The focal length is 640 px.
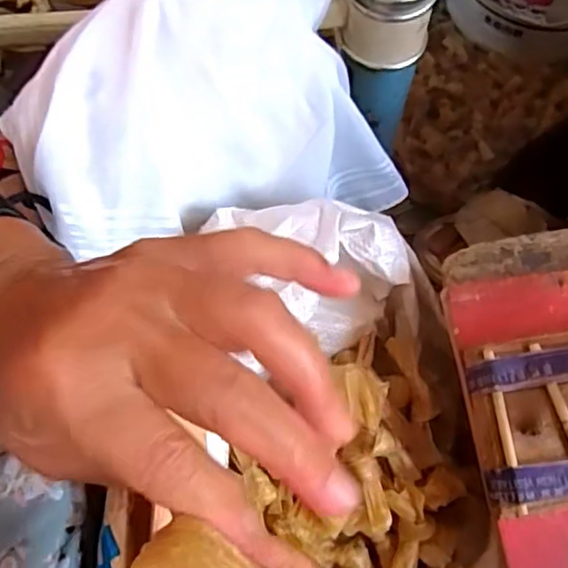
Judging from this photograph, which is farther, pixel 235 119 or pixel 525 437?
pixel 235 119

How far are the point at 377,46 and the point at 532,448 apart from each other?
0.38 m

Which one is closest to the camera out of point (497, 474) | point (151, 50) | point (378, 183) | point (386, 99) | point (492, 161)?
point (497, 474)

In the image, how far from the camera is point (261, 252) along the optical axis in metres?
0.22

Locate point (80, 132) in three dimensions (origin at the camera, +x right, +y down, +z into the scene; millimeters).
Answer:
(-118, -90, 384)

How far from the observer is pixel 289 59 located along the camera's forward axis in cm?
40.2

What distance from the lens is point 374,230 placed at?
40.1 centimetres

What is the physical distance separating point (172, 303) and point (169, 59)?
0.781 ft

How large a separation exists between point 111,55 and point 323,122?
139 millimetres

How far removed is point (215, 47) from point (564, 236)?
9.59 inches

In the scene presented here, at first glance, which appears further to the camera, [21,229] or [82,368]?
[21,229]

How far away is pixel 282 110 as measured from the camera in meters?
0.41

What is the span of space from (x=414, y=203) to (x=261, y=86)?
479 mm

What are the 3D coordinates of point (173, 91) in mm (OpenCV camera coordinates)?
(-66, -118, 394)

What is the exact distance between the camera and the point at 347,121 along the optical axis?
18.24 inches

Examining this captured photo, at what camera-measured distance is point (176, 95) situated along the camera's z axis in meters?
0.40

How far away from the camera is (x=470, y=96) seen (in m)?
0.83

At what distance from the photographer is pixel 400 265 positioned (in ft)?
1.33

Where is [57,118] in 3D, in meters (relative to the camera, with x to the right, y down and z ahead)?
(-0.128, -0.096, 0.375)

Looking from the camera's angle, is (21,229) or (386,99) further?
(386,99)

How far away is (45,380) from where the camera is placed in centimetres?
18.1

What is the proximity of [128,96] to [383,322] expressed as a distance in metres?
0.22

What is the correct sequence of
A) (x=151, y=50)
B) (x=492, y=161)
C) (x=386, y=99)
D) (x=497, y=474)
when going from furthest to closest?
(x=492, y=161) > (x=386, y=99) > (x=151, y=50) > (x=497, y=474)
